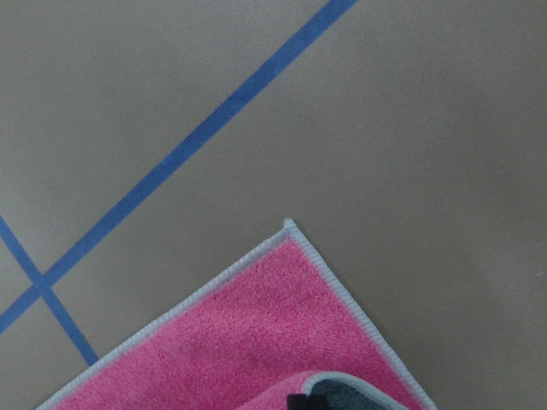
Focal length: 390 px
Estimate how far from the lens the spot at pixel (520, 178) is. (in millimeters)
I'd say 190 mm.
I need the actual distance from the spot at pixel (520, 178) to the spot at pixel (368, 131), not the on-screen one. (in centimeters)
7.6 cm or so.
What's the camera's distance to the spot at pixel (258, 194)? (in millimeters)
223 mm.
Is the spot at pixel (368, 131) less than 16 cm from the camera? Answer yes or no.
no
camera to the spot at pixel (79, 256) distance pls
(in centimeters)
I'd estimate 25.5 cm.
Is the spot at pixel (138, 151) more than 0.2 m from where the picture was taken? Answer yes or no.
yes
